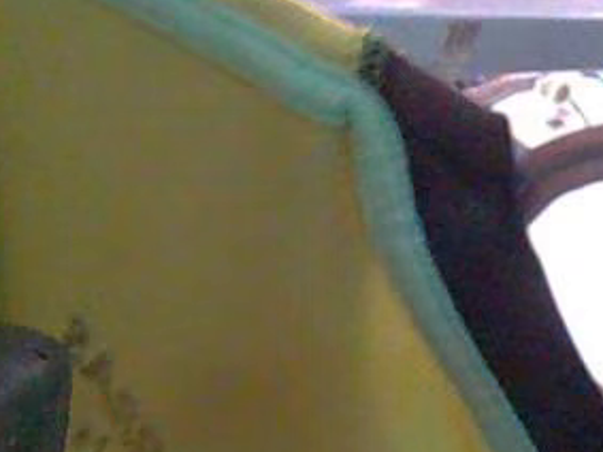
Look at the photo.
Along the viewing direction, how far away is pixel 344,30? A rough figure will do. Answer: ~0.16 m
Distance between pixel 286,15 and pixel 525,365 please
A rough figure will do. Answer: ~0.08 m
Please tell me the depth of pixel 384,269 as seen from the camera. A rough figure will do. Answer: ~0.15 m
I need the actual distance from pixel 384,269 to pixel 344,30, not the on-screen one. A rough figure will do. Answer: ~0.04 m
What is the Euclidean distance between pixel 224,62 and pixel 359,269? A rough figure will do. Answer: ~0.05 m
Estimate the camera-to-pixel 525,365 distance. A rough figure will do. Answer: ~0.15 m
